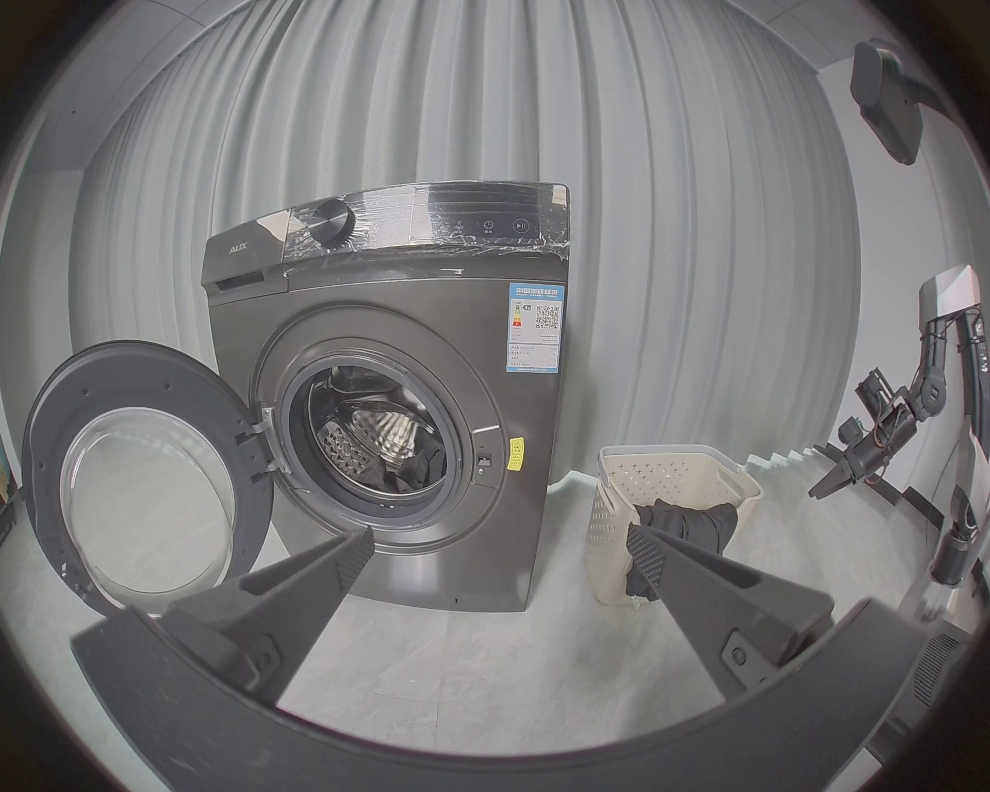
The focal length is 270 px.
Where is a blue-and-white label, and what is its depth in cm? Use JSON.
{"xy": [537, 326], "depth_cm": 32.1}
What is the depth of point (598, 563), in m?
0.582
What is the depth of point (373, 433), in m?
0.708
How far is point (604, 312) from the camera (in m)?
0.884
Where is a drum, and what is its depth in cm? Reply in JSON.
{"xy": [380, 439], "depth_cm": 71.0}
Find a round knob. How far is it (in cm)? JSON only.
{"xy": [333, 220], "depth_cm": 26.2}
